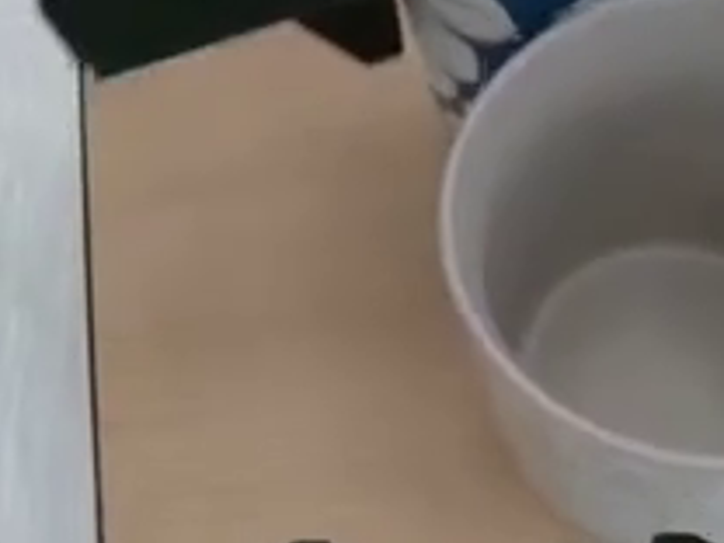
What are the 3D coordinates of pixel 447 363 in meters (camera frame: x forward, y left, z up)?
(0.298, -0.023, -0.025)

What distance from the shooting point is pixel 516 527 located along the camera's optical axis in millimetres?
272

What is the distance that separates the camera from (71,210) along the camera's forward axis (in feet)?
1.299

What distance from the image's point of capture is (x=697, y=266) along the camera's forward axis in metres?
0.293

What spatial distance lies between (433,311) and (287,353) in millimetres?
41

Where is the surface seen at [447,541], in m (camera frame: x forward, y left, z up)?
(0.273, -0.021, -0.067)

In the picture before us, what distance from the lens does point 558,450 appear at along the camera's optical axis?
0.202 metres

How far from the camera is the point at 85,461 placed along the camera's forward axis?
347 mm

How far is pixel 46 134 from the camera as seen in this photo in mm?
414

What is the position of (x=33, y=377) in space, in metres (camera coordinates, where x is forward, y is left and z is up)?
(0.365, 0.107, -0.035)

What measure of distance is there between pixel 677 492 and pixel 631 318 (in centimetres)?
10.2

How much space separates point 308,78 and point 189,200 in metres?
0.053

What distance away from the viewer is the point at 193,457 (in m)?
0.294

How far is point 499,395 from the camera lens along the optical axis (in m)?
0.207

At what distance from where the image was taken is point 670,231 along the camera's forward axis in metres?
0.285

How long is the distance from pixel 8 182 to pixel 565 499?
0.832 feet

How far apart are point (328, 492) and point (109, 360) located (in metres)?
0.074

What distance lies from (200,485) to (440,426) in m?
0.064
